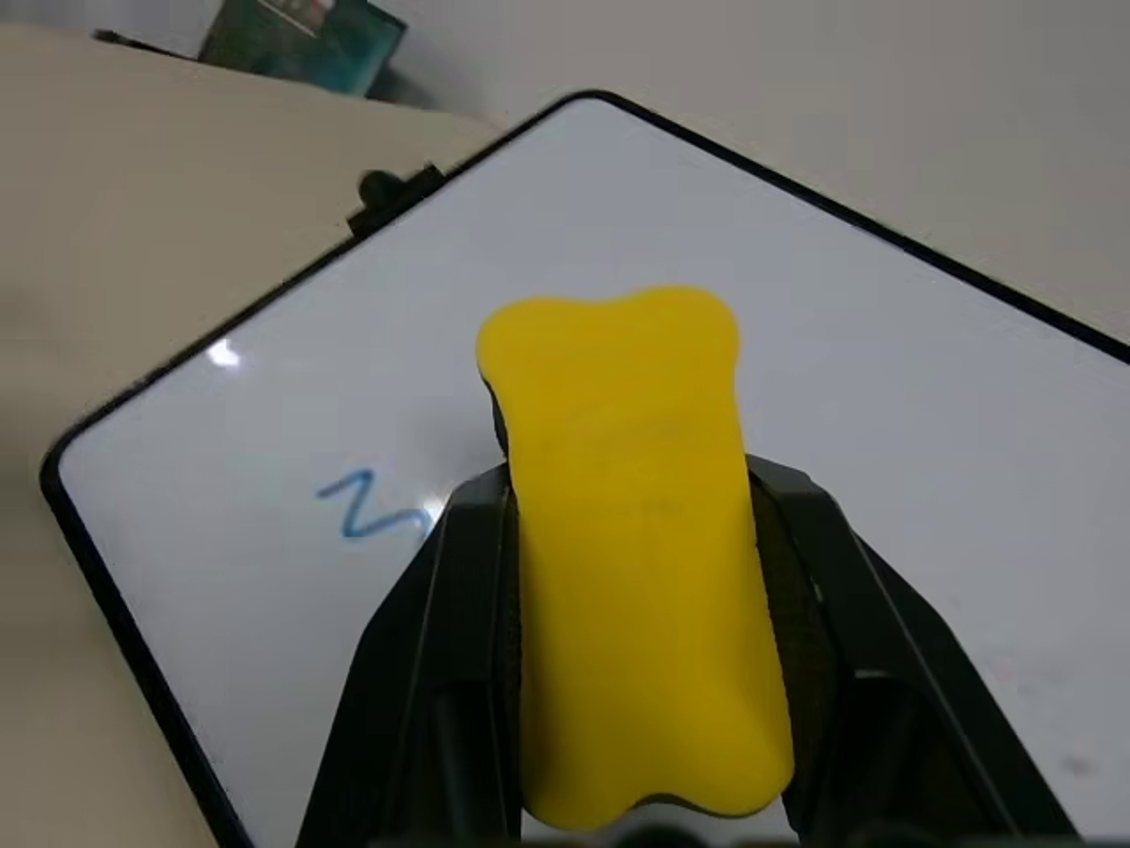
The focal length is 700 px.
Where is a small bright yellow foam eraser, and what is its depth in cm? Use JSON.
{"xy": [654, 689], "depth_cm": 7.8}
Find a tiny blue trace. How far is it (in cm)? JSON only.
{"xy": [362, 477], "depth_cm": 16.2}
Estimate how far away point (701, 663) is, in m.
0.08
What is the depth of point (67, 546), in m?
0.17
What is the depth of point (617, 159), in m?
0.20
